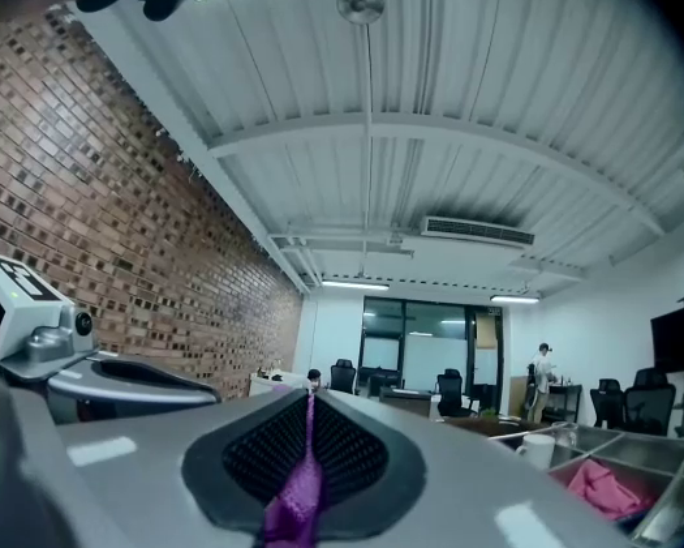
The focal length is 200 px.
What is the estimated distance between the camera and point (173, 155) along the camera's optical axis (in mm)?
1199

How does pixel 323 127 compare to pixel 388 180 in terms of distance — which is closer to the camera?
pixel 323 127

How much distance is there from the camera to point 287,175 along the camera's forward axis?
199.3 cm

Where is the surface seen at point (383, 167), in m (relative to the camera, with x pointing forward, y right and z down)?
(1.894, 0.446, -1.078)

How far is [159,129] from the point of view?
98.4cm

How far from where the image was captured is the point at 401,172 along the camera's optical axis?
75.93 inches

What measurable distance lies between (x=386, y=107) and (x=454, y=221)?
1.550 metres

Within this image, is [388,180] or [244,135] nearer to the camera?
[244,135]

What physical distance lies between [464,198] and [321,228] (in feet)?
6.195

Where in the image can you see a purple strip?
(293, 508)

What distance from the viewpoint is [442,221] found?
2.308m

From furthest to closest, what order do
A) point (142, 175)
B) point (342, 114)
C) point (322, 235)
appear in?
point (322, 235), point (342, 114), point (142, 175)

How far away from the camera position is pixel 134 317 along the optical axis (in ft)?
3.231

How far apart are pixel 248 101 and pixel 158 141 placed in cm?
83.1

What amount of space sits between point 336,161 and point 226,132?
114.3cm

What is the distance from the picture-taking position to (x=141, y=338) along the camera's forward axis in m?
1.022

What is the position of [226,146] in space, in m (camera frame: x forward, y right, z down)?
(1.496, -1.075, -1.220)

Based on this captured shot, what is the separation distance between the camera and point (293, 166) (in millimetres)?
1879
